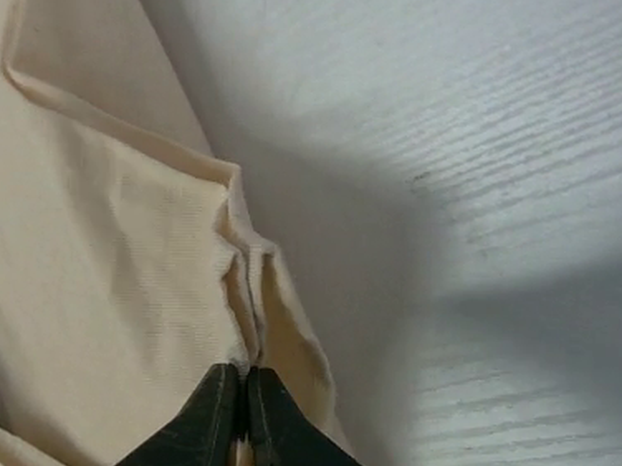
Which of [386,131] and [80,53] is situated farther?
[80,53]

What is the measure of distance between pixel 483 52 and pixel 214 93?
0.073 m

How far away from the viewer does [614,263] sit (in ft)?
0.436

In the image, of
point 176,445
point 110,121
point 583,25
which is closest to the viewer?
point 176,445

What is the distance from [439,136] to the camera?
14.8 cm

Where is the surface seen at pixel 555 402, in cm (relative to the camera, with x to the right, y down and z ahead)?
(5.2, 3.7, 14.3)

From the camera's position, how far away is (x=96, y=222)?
0.216 meters

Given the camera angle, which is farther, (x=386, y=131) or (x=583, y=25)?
(x=386, y=131)

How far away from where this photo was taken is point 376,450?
170 millimetres

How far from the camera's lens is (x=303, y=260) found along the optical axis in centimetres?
17.3

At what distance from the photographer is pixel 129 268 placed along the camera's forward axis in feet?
0.692

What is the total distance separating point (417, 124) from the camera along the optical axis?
0.150 metres

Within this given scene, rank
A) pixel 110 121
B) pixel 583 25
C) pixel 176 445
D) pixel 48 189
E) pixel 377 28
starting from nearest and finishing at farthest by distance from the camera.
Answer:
pixel 176 445 < pixel 583 25 < pixel 377 28 < pixel 110 121 < pixel 48 189

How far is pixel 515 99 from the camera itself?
138mm

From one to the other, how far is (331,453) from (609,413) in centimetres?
7.6

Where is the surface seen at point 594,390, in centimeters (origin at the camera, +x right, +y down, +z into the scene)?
(5.9, 3.3, 13.8)

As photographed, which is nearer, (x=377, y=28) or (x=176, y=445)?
(x=176, y=445)

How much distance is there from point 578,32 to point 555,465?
0.090m

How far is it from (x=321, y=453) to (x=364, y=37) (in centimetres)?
10.0

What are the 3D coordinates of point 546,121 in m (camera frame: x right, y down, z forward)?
(0.046, -0.022, 0.136)

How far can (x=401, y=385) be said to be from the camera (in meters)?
0.163

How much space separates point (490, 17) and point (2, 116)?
0.588 ft

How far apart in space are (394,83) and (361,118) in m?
0.011
